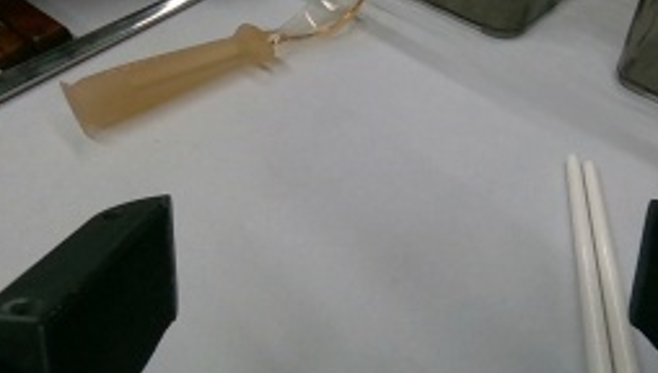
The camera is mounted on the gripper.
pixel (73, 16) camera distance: 27 cm.
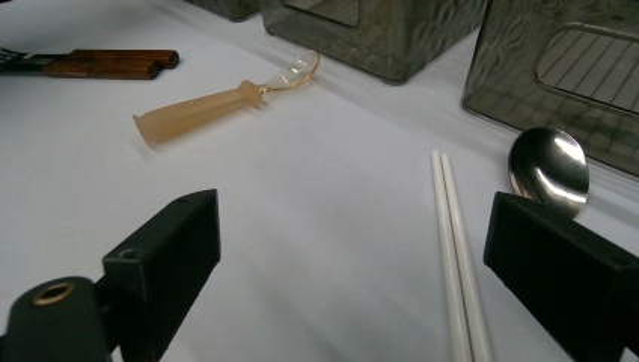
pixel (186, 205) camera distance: 8 cm.
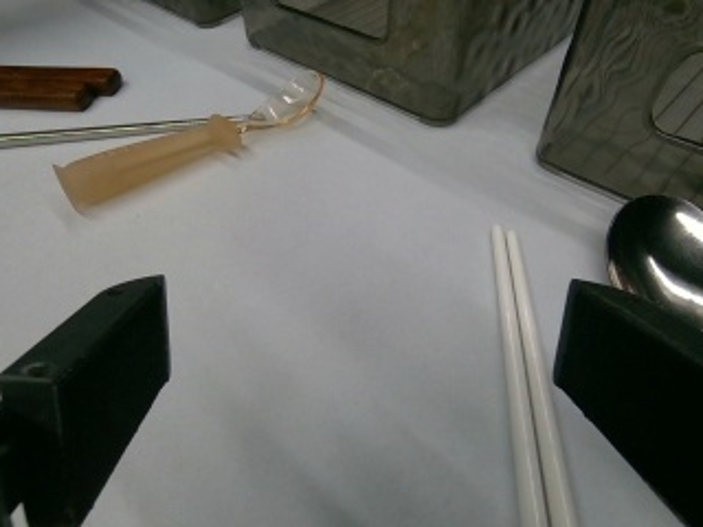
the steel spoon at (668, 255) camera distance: 16 cm.
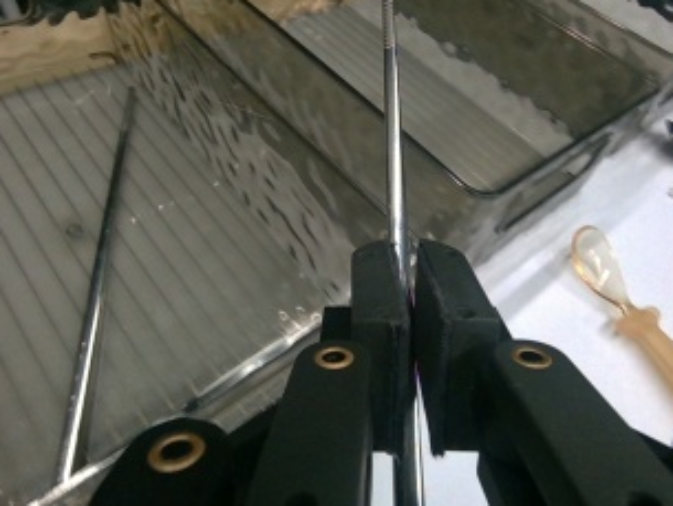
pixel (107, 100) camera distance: 28 cm.
